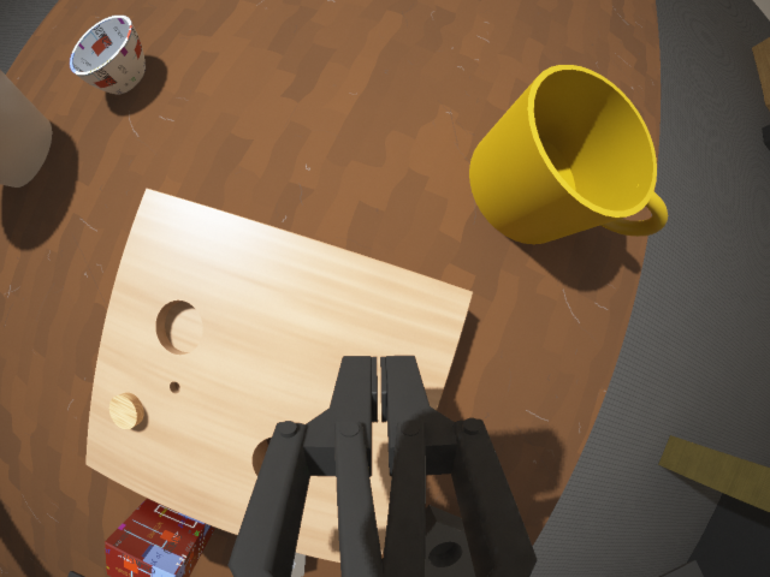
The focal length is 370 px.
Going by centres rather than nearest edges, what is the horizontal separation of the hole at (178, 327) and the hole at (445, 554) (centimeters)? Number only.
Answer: 19.9
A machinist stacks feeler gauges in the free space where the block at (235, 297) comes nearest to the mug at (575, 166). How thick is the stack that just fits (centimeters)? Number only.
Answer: 5.0
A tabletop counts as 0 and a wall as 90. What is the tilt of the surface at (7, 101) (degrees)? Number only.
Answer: 83
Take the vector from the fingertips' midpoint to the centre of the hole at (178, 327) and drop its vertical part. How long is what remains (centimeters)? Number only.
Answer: 9.2
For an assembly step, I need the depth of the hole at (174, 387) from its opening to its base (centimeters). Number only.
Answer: 0.7
